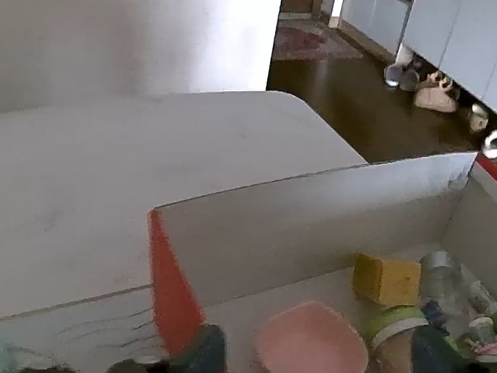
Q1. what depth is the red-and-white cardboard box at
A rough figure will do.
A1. Roughly 329mm.

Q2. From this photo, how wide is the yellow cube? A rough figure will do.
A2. Something like 31mm.

